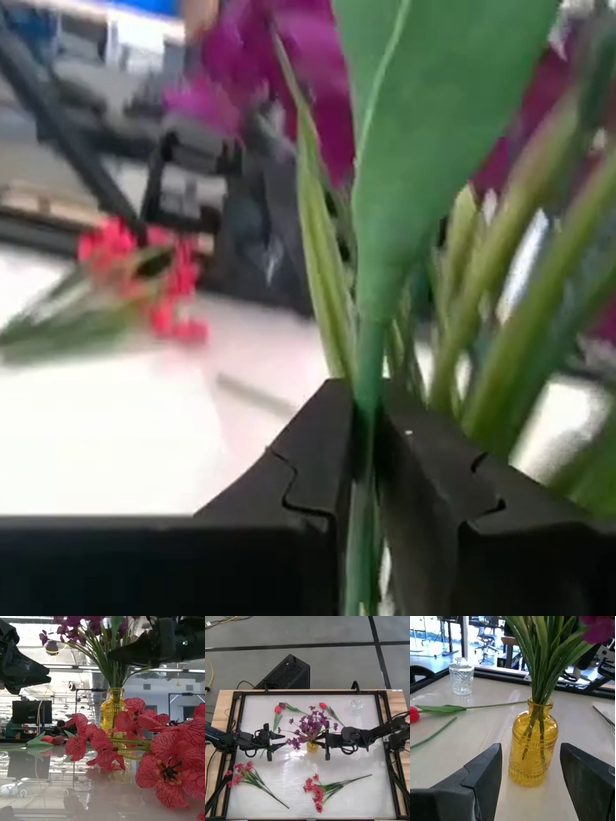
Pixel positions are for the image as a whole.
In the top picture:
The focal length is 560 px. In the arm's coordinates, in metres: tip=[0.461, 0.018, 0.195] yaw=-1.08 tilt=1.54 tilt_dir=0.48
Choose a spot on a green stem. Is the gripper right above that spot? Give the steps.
Green stem: at (414, 156)
Going straight down, the gripper lands at: (363, 405)
Error right in the image ≈ -0.005 m, after correcting for the viewing angle (in raw pixels, the point is right of the landing spot)
Error up in the image ≈ -0.001 m
Image right, in the arm's axes = (cos(yaw), sin(yaw)) = (cos(-1.08), sin(-1.08)) = (0.471, -0.882)
Image up, in the arm's axes = (-sin(yaw), cos(yaw)) = (0.882, 0.471)
Move = error right × image right + error up × image up = -0.005 × (0.471, -0.882) + (-0.001) × (0.882, 0.471) = (-0.003, 0.004) m
New position = tip + move = (0.461, 0.018) + (-0.003, 0.004) = (0.458, 0.022) m
Length of the move = √((-0.003)² + 0.004²) = 0.005 m
Lined up (within 0.02 m)? 0.005 < 0.02, so yes
